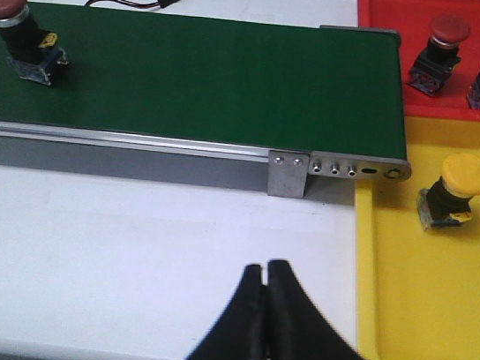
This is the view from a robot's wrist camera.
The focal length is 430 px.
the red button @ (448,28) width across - 35 mm
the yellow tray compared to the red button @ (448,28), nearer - The yellow tray
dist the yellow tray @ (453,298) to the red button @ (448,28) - 246 mm
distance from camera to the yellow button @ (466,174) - 325 mm
